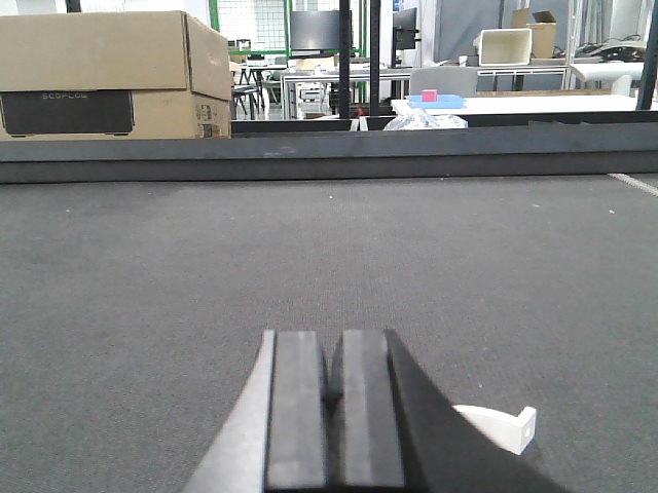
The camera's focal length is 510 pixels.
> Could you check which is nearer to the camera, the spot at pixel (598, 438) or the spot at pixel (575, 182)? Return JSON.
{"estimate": "spot at pixel (598, 438)"}
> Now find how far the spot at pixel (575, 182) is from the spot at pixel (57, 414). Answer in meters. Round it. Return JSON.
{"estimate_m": 0.81}
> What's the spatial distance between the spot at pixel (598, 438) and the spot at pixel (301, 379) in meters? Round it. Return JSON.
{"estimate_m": 0.30}
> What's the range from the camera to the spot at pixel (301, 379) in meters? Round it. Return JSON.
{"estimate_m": 0.09}
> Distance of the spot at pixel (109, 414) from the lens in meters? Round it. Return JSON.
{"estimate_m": 0.35}
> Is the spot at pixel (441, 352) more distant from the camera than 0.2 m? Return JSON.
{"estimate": true}
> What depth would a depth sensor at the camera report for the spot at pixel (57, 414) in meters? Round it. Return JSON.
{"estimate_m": 0.35}
